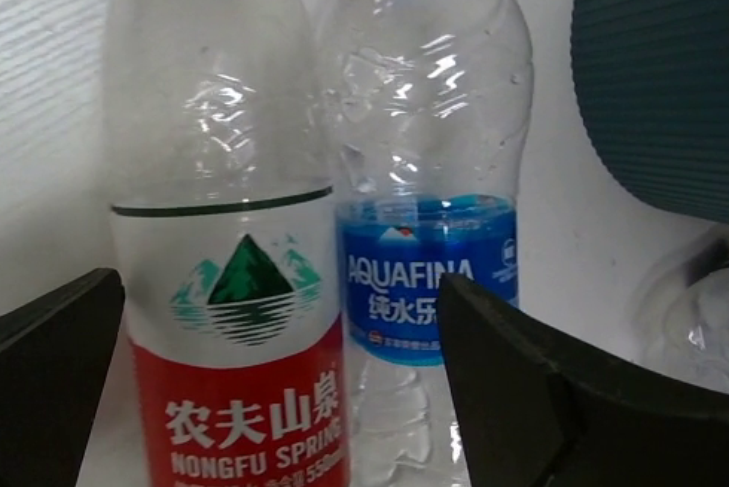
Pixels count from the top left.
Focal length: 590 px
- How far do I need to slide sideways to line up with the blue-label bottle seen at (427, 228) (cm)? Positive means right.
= 4.4
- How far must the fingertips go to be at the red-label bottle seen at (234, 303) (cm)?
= 1.2
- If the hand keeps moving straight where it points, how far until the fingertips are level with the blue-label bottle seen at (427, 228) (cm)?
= 2.7
